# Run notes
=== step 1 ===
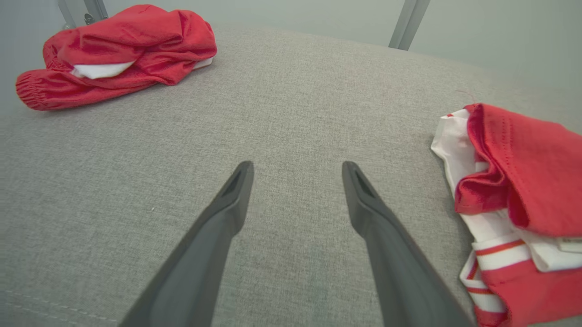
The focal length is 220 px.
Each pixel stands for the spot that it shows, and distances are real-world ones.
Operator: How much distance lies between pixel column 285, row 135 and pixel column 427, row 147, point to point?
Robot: 13.3 cm
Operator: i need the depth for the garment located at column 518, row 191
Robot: 13.3 cm
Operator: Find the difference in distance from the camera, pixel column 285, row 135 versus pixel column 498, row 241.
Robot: 6.3 cm
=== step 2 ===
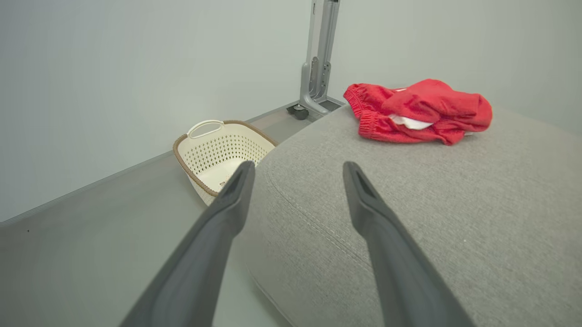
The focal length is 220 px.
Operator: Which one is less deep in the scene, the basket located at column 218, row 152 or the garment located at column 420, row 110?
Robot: The garment
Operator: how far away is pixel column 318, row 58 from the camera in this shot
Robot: 93.0 cm
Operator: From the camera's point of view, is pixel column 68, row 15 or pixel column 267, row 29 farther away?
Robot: Pixel column 267, row 29
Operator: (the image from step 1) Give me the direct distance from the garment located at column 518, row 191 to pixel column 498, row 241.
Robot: 3.4 cm
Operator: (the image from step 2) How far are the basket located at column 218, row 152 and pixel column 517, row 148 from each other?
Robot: 68.9 cm
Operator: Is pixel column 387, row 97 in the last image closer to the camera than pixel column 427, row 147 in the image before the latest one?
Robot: No
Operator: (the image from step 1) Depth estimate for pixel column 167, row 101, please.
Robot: 21.6 cm
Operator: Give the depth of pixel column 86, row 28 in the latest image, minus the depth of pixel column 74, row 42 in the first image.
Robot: 23.7 cm
